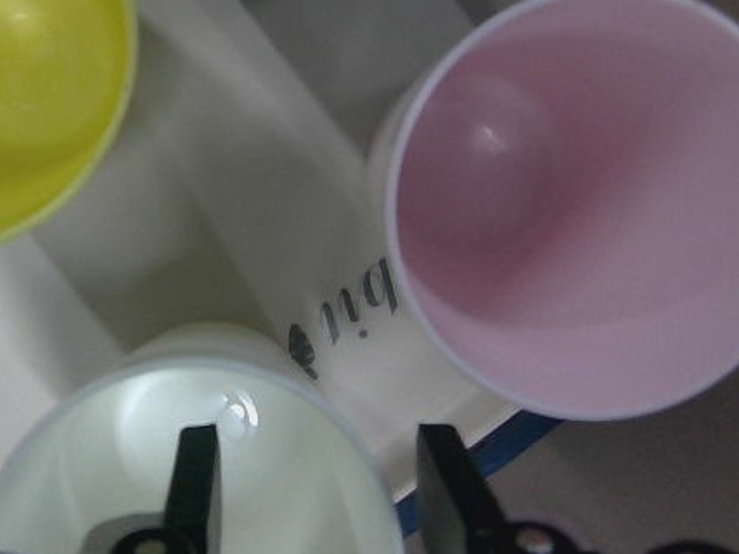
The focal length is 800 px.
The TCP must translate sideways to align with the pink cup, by 2.8 inches to the right.
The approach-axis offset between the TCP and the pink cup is 1.7 inches.
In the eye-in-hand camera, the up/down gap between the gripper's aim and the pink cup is 2.0 inches up.
